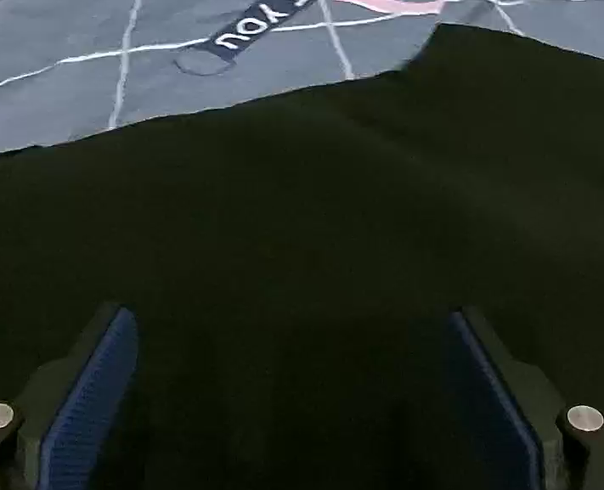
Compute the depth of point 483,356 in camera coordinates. 99mm.
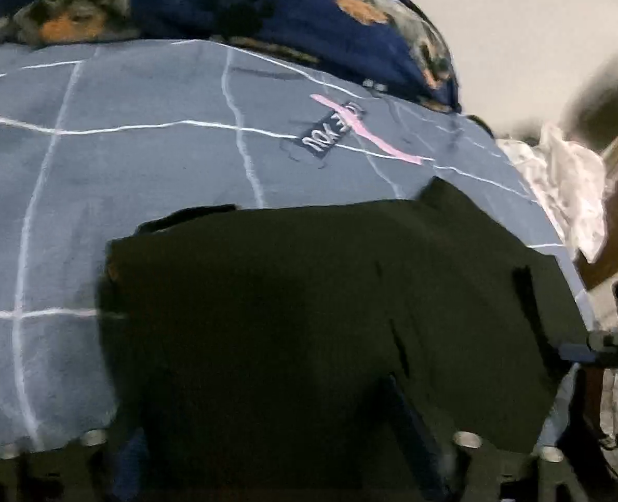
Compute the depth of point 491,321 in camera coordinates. 202mm.
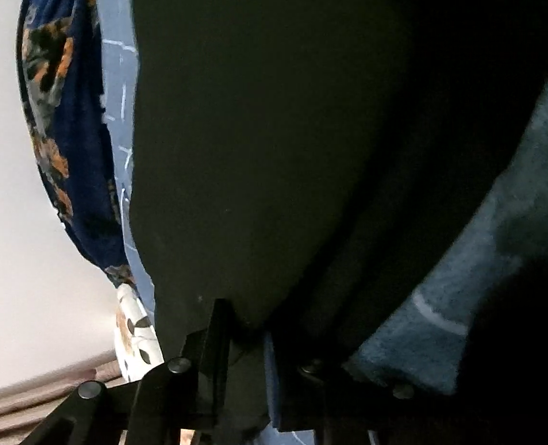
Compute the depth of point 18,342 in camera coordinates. 698mm.
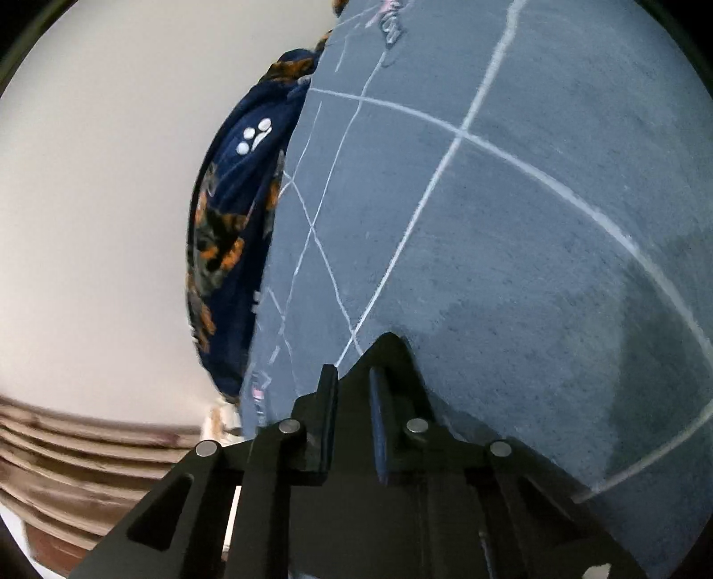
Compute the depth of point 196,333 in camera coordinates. 626mm.
